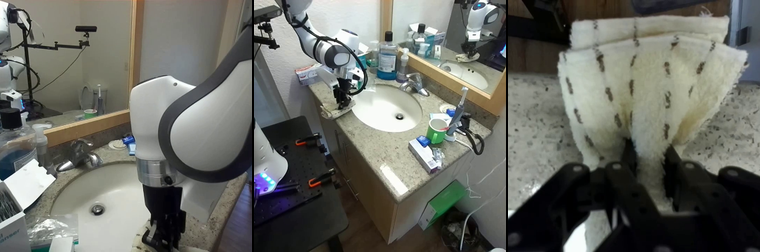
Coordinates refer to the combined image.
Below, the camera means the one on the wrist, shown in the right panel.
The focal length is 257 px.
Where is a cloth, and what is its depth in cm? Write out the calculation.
Pixel: (616, 80)
Edge pixels: (570, 47), (709, 121)
Size in the image = sqrt((709 - 570)**2 + (121 - 47)**2) = 157 px
Physical size ~ 9.3 cm
Depth = focal length * physical size / size in the image = 257 * 9.3 / 157 = 15.2 cm
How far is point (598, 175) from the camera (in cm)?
12.7
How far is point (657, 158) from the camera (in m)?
0.142
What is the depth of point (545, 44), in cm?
101.9
